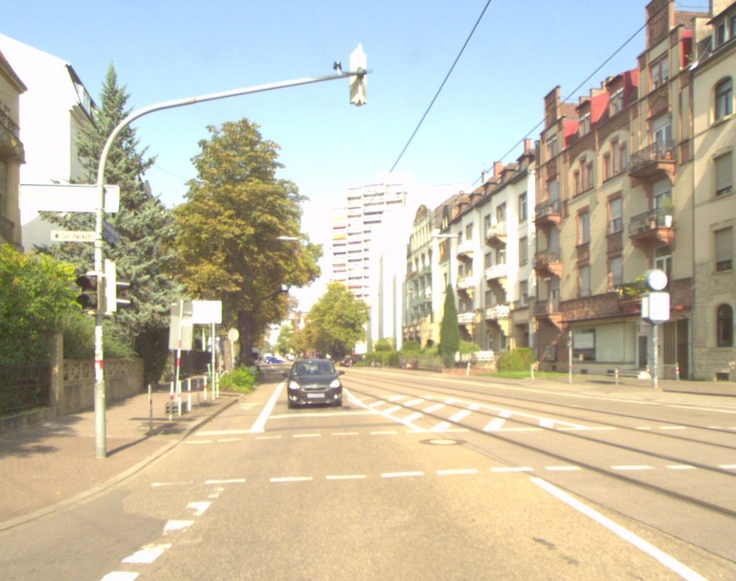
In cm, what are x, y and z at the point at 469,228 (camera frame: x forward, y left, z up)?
(6189, -982, 586)

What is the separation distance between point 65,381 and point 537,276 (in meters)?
38.7

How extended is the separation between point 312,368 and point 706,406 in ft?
43.9

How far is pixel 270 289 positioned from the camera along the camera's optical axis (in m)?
47.5

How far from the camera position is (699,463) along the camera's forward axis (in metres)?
8.78

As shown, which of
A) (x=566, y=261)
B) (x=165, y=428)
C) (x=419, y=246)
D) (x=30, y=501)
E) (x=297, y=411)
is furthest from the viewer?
(x=419, y=246)

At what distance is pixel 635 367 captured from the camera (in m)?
35.5

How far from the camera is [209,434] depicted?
12724 mm

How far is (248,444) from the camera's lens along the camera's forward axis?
36.1 feet

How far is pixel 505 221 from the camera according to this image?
53187 millimetres

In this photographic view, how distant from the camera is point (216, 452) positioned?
1018cm

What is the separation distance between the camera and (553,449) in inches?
396

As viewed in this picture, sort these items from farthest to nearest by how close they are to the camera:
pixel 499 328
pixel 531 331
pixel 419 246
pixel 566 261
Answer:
1. pixel 419 246
2. pixel 499 328
3. pixel 531 331
4. pixel 566 261

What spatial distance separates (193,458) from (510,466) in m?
5.15

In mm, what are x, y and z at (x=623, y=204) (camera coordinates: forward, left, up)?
(36842, -14665, 4794)

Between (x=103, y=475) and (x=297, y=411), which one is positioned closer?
(x=103, y=475)

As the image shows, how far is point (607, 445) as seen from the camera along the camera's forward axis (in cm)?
1054

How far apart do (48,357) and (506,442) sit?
10192 millimetres

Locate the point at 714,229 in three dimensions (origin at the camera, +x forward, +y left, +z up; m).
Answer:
(29.64, -16.00, 2.63)

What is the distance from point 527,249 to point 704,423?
35941 mm

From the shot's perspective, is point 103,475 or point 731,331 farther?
point 731,331

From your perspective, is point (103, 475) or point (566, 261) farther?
point (566, 261)

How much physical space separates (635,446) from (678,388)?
17869 millimetres
